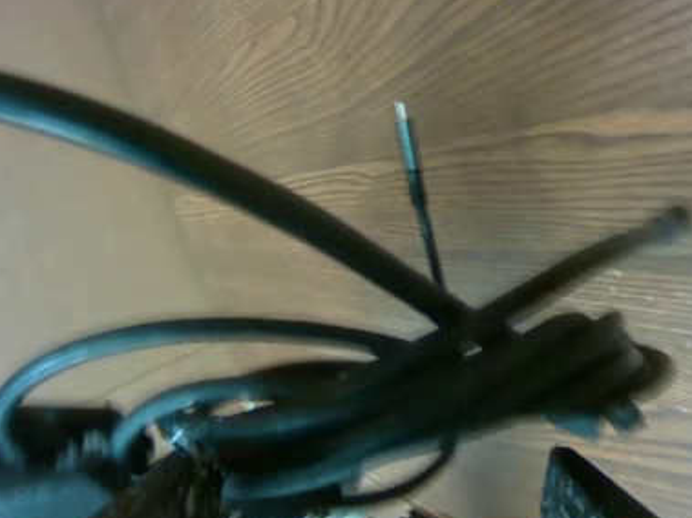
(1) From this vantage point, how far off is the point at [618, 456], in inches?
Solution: 13.8 in
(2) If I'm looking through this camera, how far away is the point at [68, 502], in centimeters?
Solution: 10.4 cm
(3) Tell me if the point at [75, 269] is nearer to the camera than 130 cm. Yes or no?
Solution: yes
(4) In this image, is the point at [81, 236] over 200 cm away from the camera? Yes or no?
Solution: no
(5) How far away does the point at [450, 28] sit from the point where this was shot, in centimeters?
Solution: 33.6 cm
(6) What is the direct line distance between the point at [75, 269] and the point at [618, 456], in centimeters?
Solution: 72.2 cm
